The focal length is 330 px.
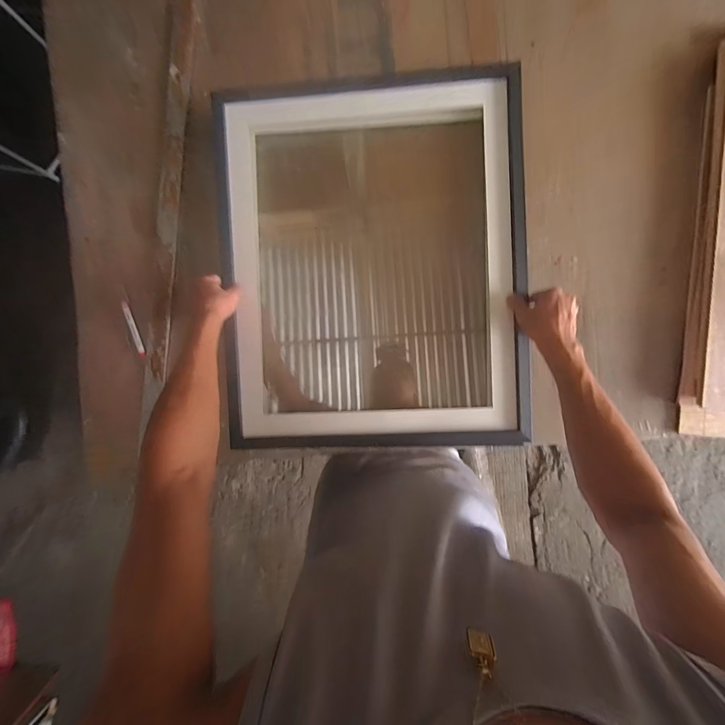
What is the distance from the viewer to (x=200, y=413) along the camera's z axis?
38.2 cm

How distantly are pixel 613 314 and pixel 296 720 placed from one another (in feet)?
2.213

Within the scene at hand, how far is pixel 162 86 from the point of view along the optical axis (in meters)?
0.613

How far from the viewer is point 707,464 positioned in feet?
4.338

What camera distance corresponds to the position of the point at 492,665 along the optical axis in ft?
0.539

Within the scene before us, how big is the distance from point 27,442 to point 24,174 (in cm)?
131.0

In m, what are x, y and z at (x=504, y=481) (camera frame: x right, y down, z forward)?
(0.596, 0.500, 1.375)

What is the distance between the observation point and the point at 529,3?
22.22 inches

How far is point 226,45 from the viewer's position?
1.933 feet

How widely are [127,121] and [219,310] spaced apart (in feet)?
1.494

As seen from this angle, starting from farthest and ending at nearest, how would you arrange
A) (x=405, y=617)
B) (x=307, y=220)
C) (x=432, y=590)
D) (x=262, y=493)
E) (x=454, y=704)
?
(x=262, y=493) → (x=307, y=220) → (x=432, y=590) → (x=405, y=617) → (x=454, y=704)

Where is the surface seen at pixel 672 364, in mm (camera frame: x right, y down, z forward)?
(530, 3, 562)

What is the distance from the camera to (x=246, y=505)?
142.2 centimetres

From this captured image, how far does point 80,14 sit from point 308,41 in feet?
1.398

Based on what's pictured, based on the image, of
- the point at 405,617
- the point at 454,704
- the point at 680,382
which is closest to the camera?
the point at 454,704

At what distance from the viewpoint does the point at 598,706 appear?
0.488ft

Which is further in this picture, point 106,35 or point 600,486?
point 106,35

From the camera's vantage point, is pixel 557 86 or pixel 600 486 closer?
pixel 600 486

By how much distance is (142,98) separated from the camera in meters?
0.608

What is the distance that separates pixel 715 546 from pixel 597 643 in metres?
1.822

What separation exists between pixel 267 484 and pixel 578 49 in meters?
1.577

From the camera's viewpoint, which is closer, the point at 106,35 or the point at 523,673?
the point at 523,673

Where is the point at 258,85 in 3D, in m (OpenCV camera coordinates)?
(-0.185, -0.493, 0.584)
